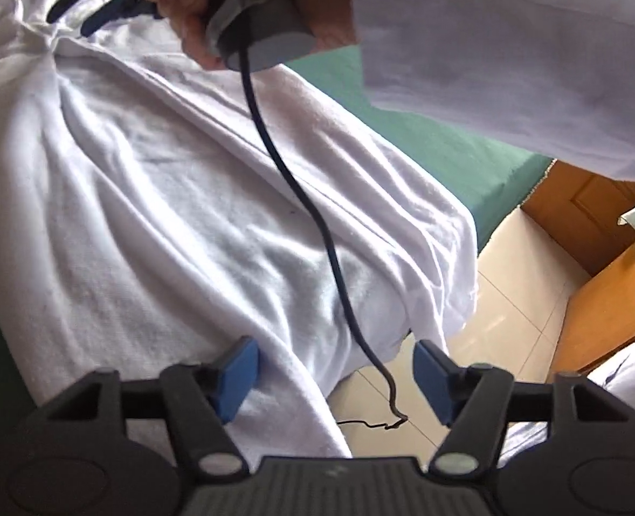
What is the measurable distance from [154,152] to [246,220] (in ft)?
0.252

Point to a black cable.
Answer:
(297, 192)

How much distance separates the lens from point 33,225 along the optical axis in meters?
0.163

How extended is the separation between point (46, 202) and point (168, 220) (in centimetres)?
7.1

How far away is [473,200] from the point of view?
0.269 m

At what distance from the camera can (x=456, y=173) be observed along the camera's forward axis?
28.2cm

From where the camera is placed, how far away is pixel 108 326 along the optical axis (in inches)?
6.08

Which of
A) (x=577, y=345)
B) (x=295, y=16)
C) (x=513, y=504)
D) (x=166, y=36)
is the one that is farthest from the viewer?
(x=577, y=345)

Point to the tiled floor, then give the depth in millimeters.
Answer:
(511,301), 1282 millimeters

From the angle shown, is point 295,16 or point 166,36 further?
point 166,36

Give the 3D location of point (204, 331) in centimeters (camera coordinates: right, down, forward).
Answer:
(-4.8, 3.1, 16.4)

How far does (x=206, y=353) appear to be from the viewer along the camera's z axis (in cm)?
15.8

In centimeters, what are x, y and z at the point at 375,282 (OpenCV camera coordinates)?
(2.9, 1.3, 20.3)

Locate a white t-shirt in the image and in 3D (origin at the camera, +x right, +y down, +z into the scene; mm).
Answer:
[156,193], at (-87, -34, 203)

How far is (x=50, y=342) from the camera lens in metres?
0.138

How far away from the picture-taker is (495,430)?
68 mm

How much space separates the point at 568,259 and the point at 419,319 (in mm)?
1620

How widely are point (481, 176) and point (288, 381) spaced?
0.734 ft

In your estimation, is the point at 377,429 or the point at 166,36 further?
the point at 377,429

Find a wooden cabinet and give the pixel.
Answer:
(592, 269)

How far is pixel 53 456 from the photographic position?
2.15 inches
